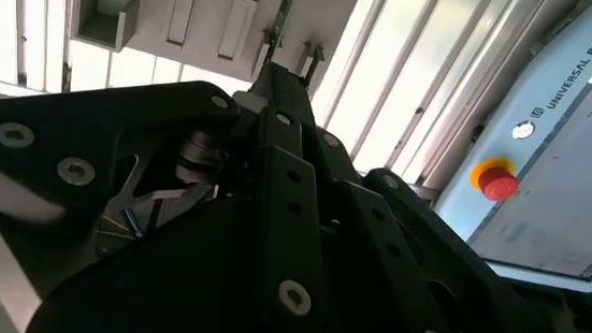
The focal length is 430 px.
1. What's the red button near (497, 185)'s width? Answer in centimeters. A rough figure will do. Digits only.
3
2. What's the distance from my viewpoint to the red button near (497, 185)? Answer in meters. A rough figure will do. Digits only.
0.36
